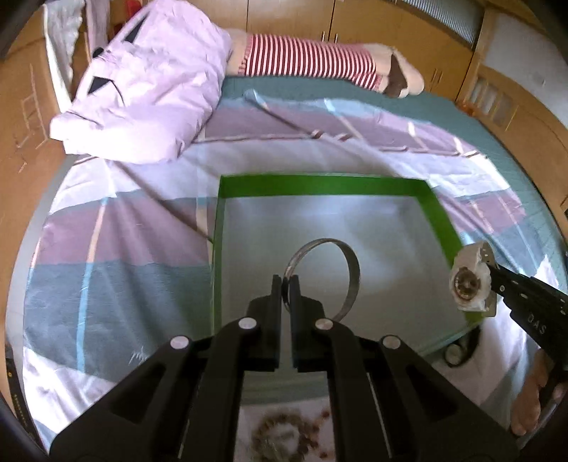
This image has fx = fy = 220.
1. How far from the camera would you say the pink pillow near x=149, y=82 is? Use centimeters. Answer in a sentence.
The z-distance from the camera to the pink pillow near x=149, y=82 is 29.1 centimeters.
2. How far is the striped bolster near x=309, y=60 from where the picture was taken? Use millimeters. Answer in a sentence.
From the viewpoint of this photo, the striped bolster near x=309, y=60 is 632 millimeters away.
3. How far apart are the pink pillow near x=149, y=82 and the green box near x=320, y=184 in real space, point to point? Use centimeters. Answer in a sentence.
A string stretched from the pink pillow near x=149, y=82 to the green box near x=320, y=184 would measure 37.8 centimeters.
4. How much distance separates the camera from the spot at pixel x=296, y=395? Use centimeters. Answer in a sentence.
The depth of the spot at pixel x=296, y=395 is 16.5 centimeters.
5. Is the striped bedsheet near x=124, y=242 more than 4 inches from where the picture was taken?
Yes.
